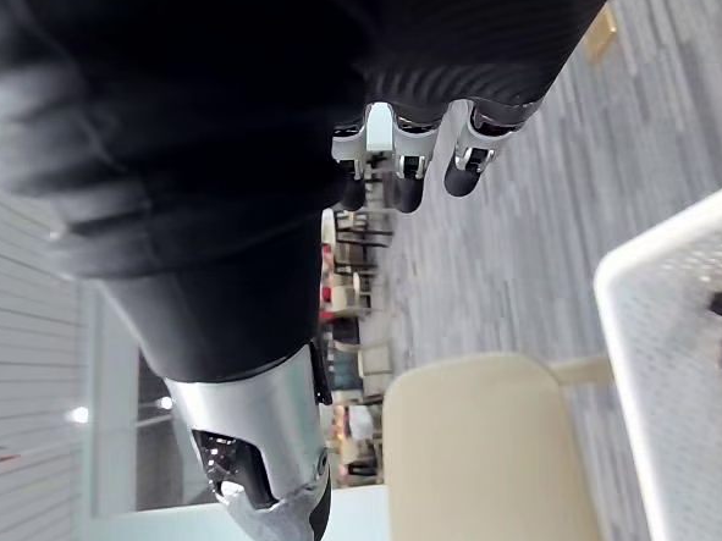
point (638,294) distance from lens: 11.7 in
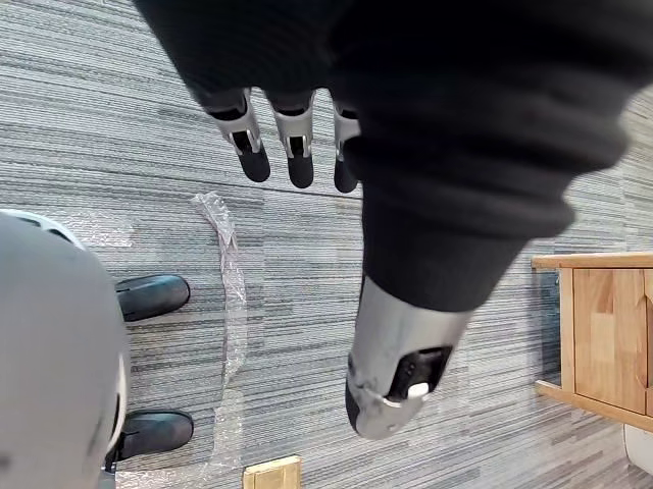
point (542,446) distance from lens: 35.6 in
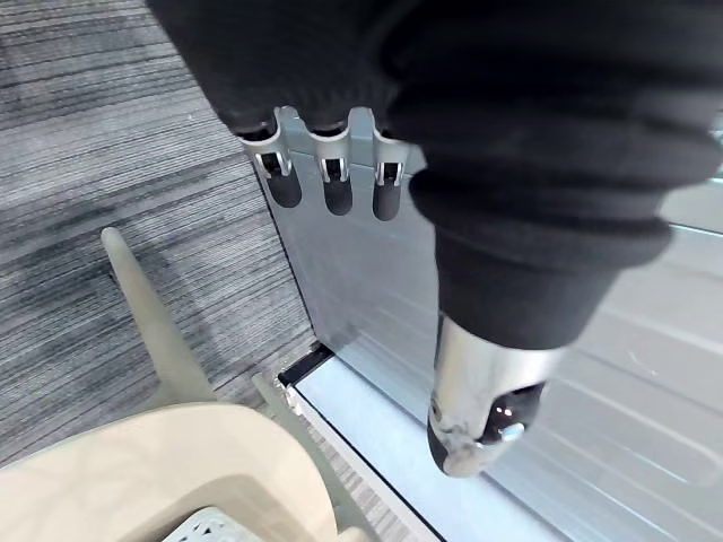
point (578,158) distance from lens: 1.7 in
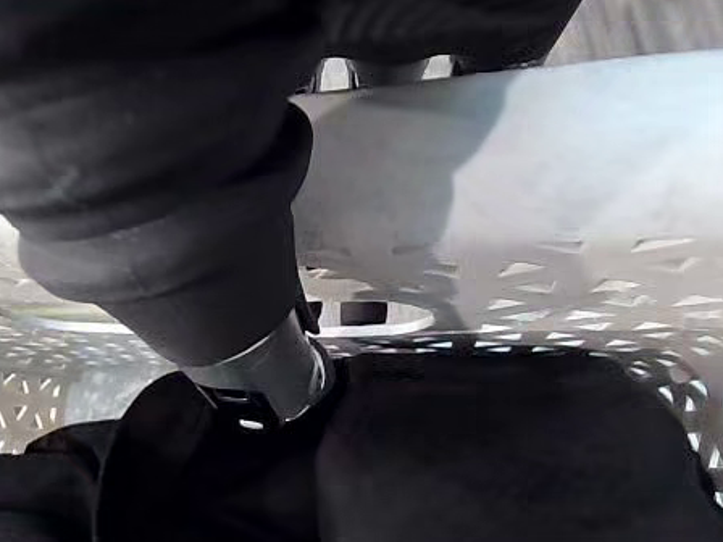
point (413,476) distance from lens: 4.2 in
